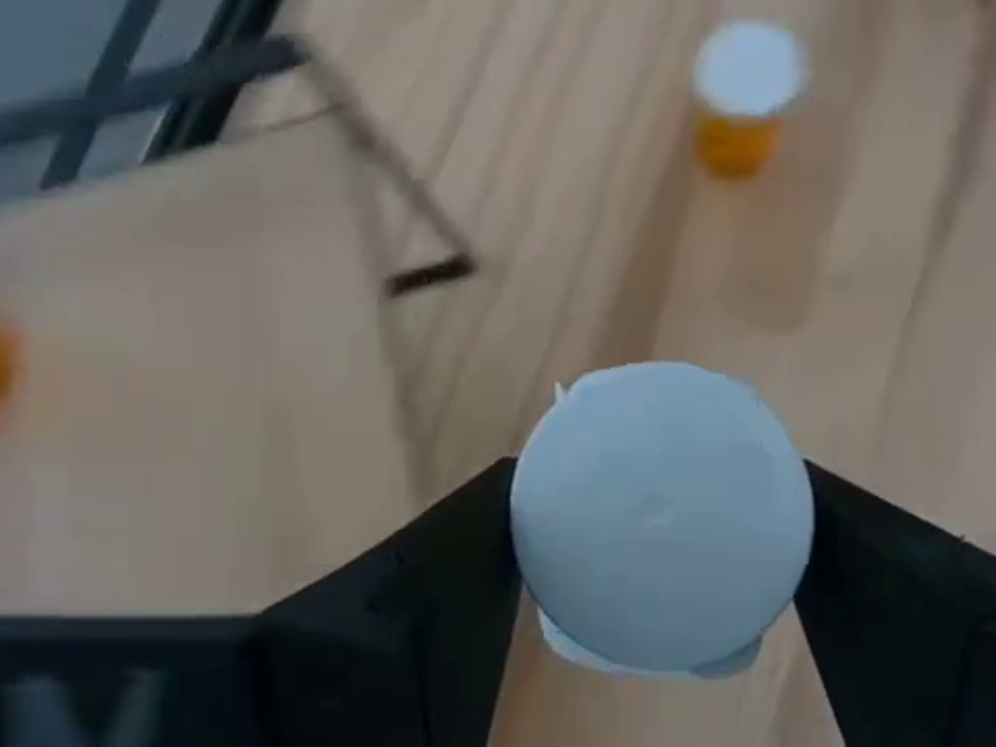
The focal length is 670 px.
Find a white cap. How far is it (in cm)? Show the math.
Position in the image: (752, 54)
Edges: (696, 69), (806, 69)
Size in the image = 806 - 696 = 110 px
Real size ≈ 4.6 cm
Distance from the camera = focal length × real size / size in the image = 670 × 4.6 / 110 = 28.0 cm
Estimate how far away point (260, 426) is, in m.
0.193
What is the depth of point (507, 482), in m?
0.094
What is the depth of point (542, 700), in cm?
31.3
